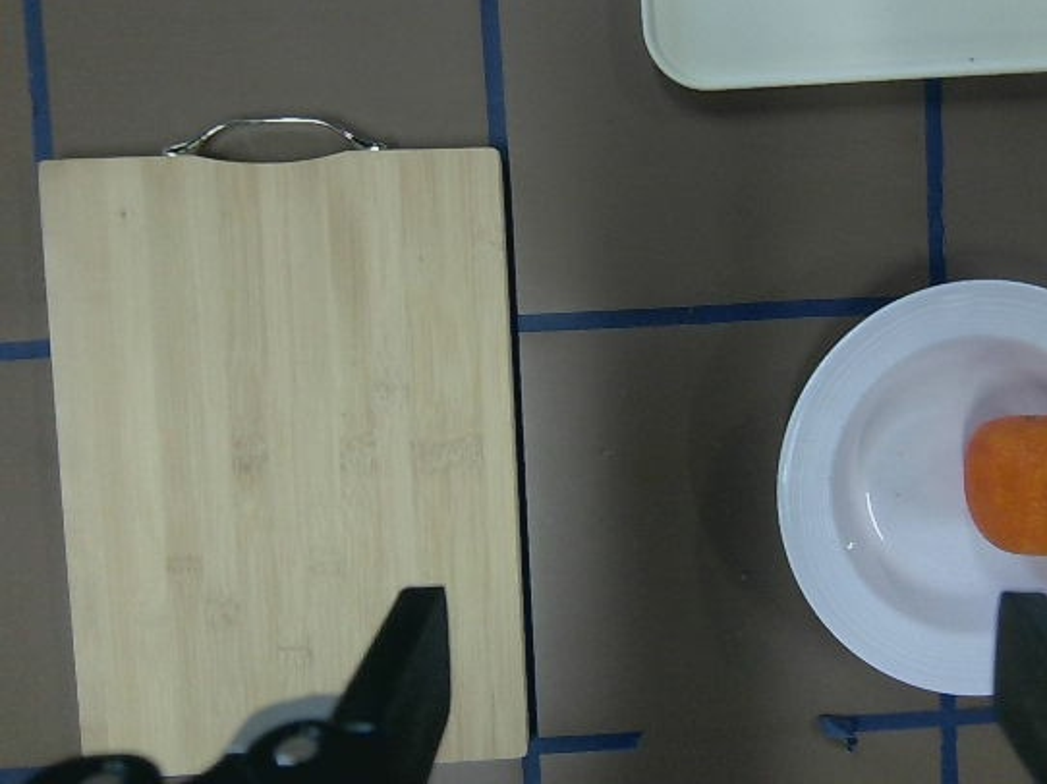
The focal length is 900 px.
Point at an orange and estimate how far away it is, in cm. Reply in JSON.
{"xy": [1040, 483], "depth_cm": 44.0}
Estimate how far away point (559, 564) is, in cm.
50.6
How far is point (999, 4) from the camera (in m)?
0.496
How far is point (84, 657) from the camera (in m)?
0.486
